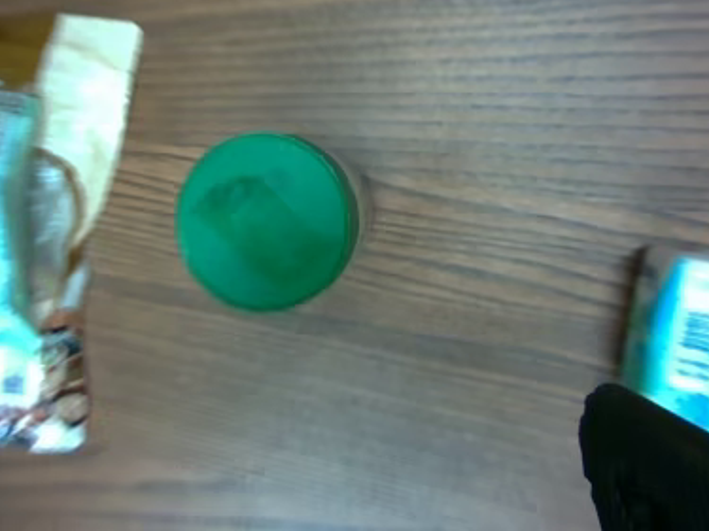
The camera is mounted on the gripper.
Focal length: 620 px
After spinning the image a half circle, would the teal packet near (696, 288) lie right or left of centre?
=> Left
Suppose the smooth green plastic lid is to be moved into the teal packet near (696, 288)'s column of the photo. Is the needed shift toward the left?
=> No
